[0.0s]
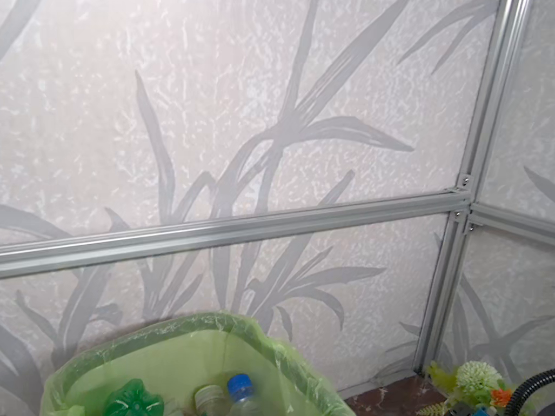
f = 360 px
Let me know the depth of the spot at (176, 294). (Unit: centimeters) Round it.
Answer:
56 centimeters
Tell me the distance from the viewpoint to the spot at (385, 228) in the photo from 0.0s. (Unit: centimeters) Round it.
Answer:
77 centimeters
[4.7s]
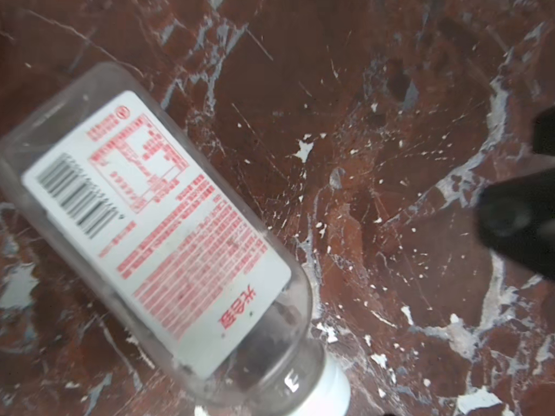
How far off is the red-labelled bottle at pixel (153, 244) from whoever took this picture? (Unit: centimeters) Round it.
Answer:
12 centimeters
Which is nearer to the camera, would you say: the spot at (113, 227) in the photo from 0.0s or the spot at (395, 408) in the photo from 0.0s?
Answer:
the spot at (113, 227) in the photo from 0.0s
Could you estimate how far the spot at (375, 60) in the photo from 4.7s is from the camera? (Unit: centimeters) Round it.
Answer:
24 centimeters
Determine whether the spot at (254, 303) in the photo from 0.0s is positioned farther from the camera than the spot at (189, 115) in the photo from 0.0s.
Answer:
yep
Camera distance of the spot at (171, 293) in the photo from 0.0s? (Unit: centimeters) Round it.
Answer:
55 centimeters
